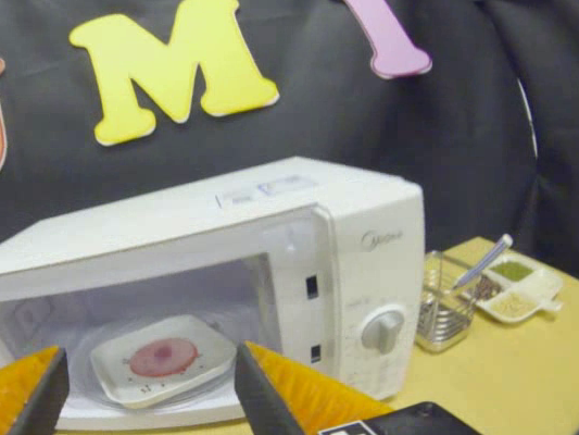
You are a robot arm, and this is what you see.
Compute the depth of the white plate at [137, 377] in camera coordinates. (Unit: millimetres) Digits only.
329
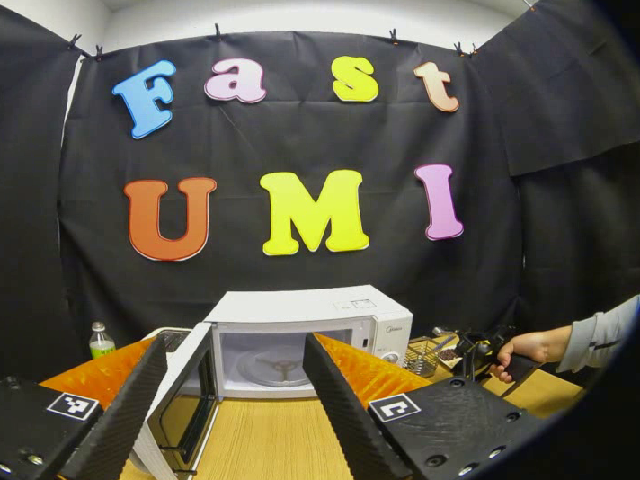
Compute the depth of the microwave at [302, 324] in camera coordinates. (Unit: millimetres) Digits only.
503
